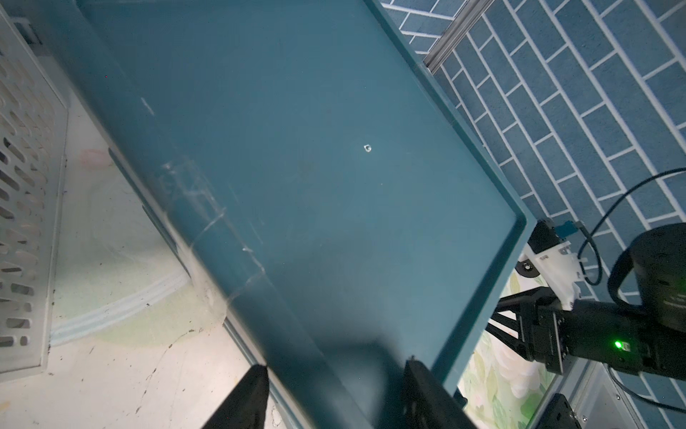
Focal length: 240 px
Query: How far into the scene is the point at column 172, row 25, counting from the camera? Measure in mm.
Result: ~101 millimetres
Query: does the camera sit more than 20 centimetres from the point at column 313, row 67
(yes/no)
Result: no
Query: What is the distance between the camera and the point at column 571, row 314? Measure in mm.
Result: ~259 millimetres
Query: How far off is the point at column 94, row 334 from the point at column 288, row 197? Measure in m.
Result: ~0.257 metres
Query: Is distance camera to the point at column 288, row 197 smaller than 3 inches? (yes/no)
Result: no
